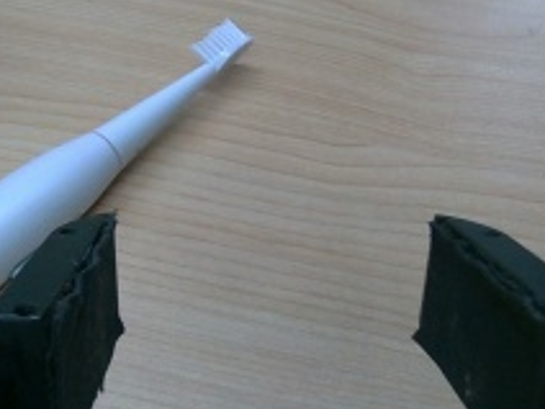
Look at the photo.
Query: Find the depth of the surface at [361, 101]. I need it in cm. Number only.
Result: 22.5
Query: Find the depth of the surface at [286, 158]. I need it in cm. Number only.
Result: 20.3
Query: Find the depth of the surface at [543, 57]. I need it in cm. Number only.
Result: 25.2
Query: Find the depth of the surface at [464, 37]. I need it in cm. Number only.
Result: 25.8
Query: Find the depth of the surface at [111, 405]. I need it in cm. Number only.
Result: 14.2
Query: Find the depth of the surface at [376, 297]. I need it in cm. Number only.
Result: 17.0
